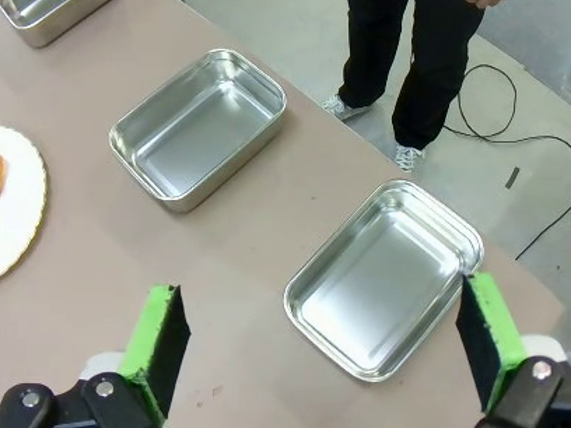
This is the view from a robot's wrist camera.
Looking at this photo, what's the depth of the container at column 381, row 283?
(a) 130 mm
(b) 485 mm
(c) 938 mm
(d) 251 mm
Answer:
b
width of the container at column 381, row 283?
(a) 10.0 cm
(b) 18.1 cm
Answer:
b
